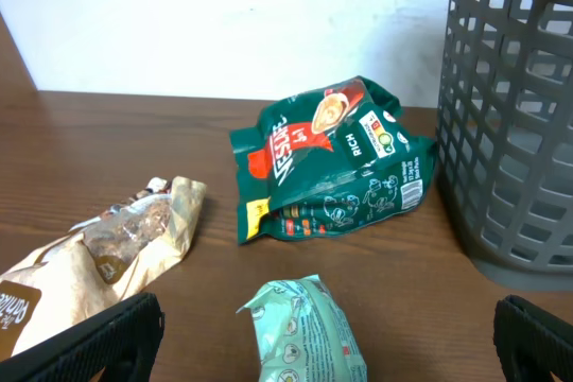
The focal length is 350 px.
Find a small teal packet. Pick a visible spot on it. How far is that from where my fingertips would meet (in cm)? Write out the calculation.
Where the fingertips would meet: at (323, 313), depth ~ 9.5 cm
Small teal packet: at (309, 351), depth ~ 20.1 cm
Forward = object depth - fingertip depth = 20.1 - 9.5 = 10.6 cm
Right of the fingertips ~ -0.9 cm
Down from the fingertips ~ 6.0 cm
Distance = sqrt(forward**2 + right**2 + down**2) = sqrt(10.6**2 + (-0.9)**2 + 6.0**2) = 12.2 cm
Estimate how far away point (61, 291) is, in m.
0.230
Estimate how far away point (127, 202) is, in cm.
37.6
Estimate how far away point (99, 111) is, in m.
0.560
